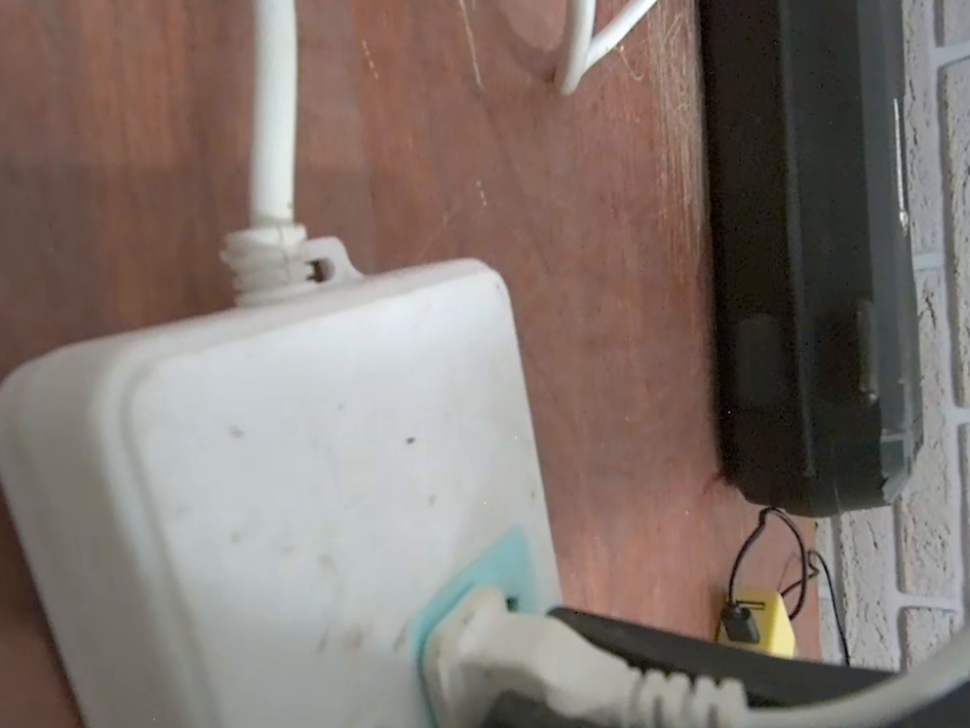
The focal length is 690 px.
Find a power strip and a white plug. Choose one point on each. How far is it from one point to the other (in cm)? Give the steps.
Power strip: at (273, 481), depth ~ 7.8 cm
White plug: at (499, 651), depth ~ 9.8 cm
Difference in the image plane ~ 3.6 cm
Depth difference = 9.8 - 7.8 = 2.0 cm
Distance = sqrt(difference in the image plane**2 + depth difference**2) = sqrt(3.6**2 + 2.0**2) = 4.1 cm
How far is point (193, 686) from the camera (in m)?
0.071
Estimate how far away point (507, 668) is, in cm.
9.6
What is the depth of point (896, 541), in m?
0.630
